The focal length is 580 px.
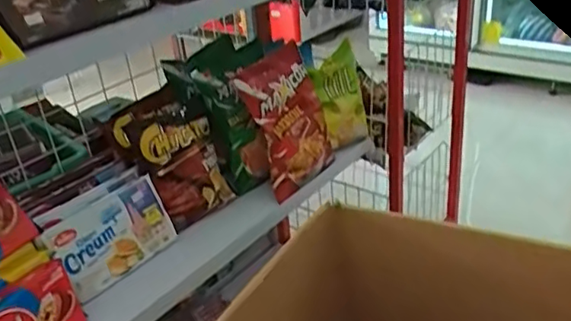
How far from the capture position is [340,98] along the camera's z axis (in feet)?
3.98

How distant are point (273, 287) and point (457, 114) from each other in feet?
3.41

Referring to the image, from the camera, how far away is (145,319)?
83.8 cm

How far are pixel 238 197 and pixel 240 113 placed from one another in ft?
0.52

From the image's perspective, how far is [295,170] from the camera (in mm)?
1075

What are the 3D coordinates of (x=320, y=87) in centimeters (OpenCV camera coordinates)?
(7.1, -15.0, 119.4)

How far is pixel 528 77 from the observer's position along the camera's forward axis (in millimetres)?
2552

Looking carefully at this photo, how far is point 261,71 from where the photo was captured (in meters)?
1.07

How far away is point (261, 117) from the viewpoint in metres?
1.04

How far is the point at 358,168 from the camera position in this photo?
1.84 metres

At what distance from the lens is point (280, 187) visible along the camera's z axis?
1.08m

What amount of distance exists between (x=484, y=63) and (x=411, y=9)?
469 millimetres

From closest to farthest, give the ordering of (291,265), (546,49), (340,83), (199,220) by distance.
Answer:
(291,265) → (199,220) → (340,83) → (546,49)

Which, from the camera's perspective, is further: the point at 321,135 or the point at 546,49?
the point at 546,49

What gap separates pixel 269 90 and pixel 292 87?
0.152 ft

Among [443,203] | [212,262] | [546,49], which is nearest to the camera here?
[212,262]

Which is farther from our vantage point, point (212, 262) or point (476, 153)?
point (476, 153)

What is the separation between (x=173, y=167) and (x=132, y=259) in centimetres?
16.9

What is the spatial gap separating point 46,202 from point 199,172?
0.25 m

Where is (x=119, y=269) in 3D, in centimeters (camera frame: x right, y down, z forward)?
(-26.3, 17.4, 92.8)

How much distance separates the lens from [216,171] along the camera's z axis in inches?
42.11

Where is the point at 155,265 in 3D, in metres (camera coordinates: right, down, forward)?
(-0.215, 0.174, 0.965)
